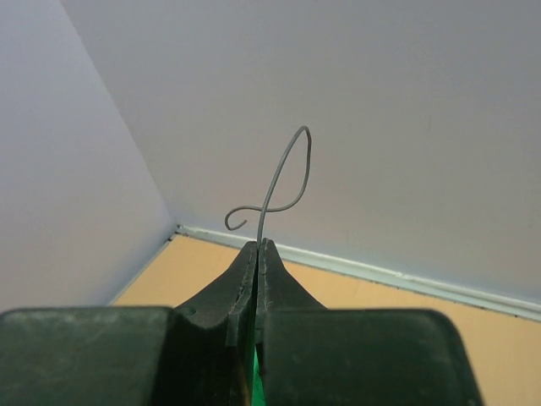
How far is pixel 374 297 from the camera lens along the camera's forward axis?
2.123ft

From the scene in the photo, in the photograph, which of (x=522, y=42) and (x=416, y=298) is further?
(x=416, y=298)

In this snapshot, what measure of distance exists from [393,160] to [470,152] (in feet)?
0.346

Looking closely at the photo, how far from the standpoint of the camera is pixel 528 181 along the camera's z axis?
44.4cm

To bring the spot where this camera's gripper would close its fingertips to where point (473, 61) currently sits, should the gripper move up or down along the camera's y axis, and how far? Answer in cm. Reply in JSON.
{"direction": "up", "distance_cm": 18.9}

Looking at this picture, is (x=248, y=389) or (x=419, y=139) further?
(x=419, y=139)

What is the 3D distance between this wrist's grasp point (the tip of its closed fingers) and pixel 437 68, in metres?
0.386

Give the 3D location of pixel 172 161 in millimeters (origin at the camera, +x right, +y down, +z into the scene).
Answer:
(-237, -106, 797)

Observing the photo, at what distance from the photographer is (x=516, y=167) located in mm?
440

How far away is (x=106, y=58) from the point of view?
685 millimetres

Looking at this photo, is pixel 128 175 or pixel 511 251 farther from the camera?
pixel 128 175

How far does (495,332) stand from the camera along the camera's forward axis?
54.6cm

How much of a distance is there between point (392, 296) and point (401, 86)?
391 millimetres

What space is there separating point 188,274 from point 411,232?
499 mm

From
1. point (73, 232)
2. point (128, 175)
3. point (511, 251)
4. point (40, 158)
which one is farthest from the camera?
point (128, 175)

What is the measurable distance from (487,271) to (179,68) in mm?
650

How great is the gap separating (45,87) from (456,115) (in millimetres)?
697

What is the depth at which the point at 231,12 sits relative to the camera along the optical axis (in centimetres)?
49.1

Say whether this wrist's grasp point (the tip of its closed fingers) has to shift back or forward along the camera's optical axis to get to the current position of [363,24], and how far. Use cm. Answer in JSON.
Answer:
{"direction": "forward", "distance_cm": 26.9}

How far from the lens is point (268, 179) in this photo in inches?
26.87

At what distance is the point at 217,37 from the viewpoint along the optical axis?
0.529 m

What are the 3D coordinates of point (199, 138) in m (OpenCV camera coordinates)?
(-0.152, -0.141, 0.702)

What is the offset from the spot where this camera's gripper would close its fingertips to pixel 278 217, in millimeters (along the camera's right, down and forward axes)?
(19, 8, 596)

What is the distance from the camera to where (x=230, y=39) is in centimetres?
52.0

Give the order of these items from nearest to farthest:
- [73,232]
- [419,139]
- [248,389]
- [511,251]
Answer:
[248,389], [419,139], [511,251], [73,232]

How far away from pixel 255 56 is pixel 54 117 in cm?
41.6

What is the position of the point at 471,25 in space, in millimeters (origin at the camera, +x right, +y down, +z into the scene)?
(222, -200, 368)
